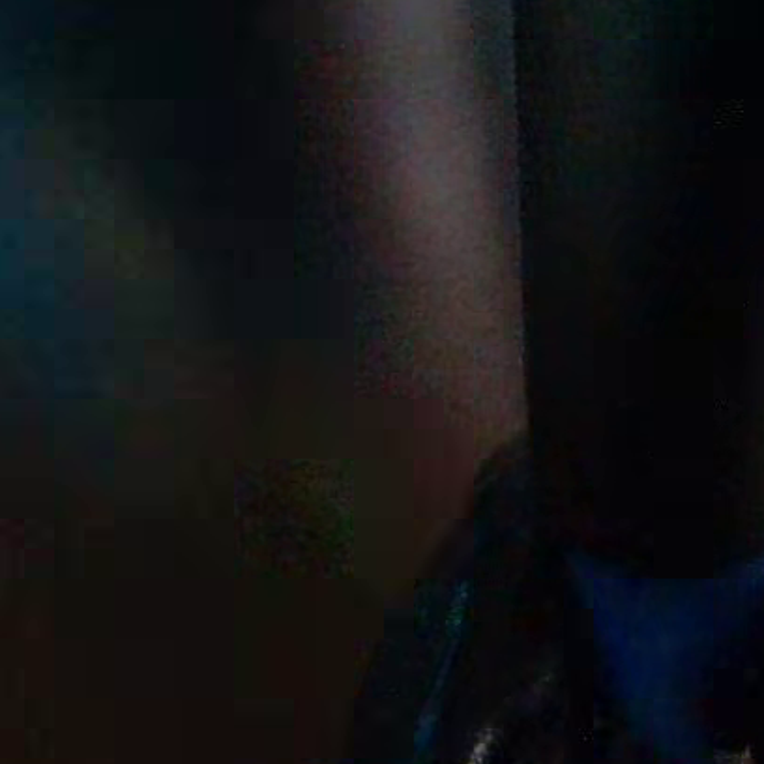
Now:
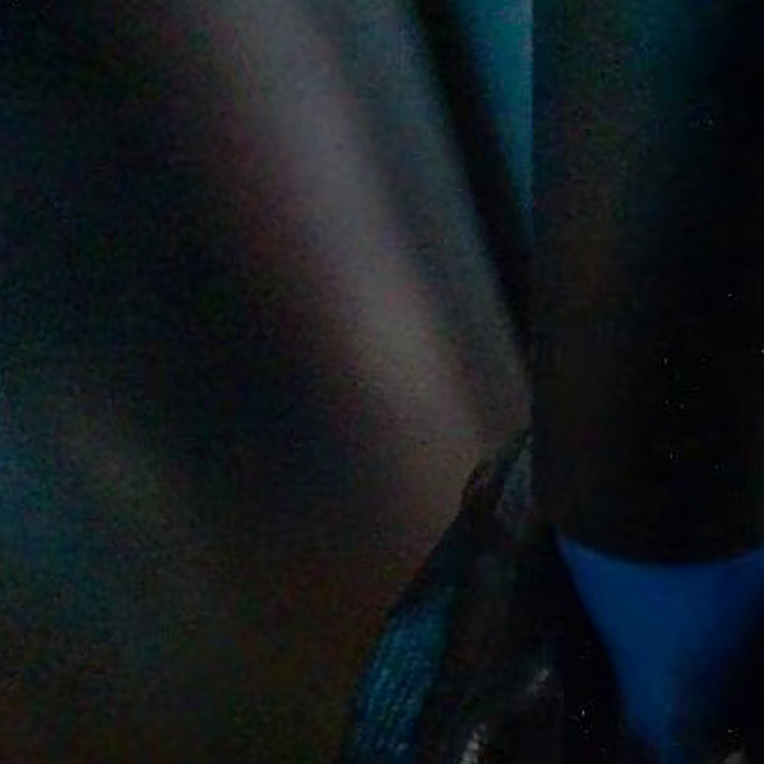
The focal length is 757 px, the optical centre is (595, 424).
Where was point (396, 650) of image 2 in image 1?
on the gripper
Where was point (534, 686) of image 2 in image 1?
on the gripper
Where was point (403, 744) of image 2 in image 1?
on the gripper
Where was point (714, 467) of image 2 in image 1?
on the gripper
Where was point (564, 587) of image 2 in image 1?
on the gripper
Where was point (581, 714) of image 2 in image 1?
on the gripper
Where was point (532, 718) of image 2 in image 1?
on the gripper
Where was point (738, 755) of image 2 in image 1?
on the gripper
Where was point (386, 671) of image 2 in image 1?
on the gripper
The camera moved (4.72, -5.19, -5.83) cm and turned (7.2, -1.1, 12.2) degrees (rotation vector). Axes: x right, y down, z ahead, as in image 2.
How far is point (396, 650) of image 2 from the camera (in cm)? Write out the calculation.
In image 1: it moves with the camera, so can't triangulate
Estimated depth ≈ 6.0 cm
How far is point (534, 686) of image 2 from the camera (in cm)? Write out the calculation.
In image 1: it moves with the camera, so can't triangulate
Estimated depth ≈ 5.6 cm
